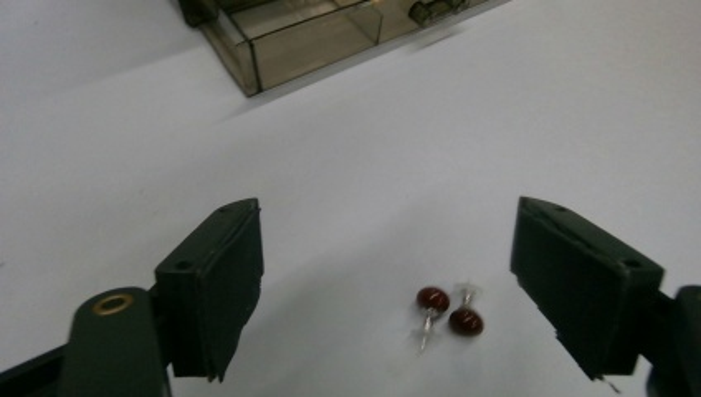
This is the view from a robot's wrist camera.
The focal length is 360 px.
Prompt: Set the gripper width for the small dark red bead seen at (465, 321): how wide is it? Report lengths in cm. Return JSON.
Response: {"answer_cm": 1.1}

